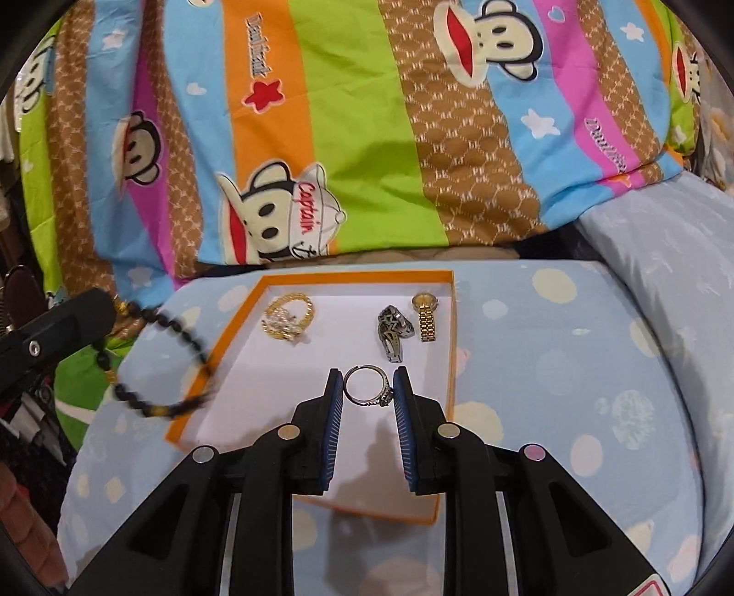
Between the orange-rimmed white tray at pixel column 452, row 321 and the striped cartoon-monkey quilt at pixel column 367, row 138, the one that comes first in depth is the orange-rimmed white tray.
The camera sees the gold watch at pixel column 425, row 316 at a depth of 25 cm.
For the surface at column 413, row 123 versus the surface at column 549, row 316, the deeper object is the surface at column 413, row 123.
